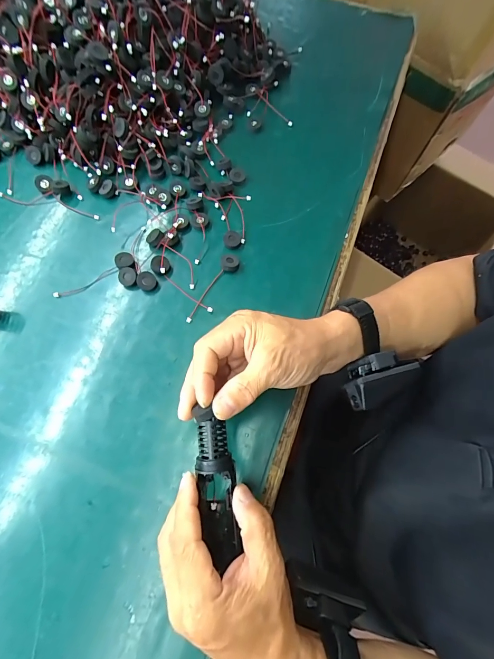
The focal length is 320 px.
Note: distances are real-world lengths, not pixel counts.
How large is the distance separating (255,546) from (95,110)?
466 millimetres

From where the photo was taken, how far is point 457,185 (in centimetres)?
117.9

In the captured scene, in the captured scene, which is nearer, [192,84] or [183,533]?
[183,533]

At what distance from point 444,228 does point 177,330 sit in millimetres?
1426

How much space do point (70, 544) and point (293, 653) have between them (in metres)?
0.200

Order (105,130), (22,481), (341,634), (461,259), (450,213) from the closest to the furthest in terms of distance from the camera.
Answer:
(341,634), (22,481), (461,259), (105,130), (450,213)

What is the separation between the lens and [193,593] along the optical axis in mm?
203

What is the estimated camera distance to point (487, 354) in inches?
9.99

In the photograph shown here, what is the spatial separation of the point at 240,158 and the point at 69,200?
8.83 inches

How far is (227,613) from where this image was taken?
0.204 metres

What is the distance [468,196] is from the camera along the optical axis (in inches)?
48.23

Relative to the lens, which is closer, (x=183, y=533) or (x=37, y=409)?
(x=183, y=533)

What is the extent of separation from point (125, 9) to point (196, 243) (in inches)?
10.92

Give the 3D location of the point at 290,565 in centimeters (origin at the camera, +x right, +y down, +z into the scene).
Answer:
(3.8, 20.7, 27.9)

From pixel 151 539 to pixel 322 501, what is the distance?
0.710 ft

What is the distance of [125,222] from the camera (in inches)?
15.13

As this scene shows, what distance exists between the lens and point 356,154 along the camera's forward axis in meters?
0.431

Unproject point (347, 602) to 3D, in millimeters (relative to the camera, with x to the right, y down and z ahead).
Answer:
(86, 233, 272)

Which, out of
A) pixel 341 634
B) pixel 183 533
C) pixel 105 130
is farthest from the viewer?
pixel 105 130

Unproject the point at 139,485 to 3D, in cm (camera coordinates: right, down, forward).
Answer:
(-10.1, 14.6, 29.7)

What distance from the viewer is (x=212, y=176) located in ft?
1.360

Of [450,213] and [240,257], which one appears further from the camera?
[450,213]

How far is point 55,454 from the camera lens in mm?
303
